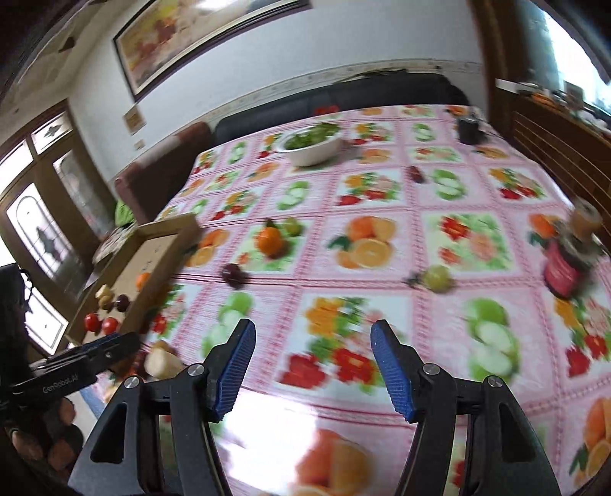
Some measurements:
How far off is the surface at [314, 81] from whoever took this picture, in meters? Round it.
1.34 meters or so.

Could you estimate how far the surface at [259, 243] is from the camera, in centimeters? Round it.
It's roughly 27 centimeters from the lens.

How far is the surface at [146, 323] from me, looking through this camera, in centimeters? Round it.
That's 26 centimeters.

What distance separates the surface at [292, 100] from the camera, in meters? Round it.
I'd say 1.34 meters.

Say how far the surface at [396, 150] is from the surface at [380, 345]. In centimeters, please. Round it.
Roughly 43 centimeters in a straight line.

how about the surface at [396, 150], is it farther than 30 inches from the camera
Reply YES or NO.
NO

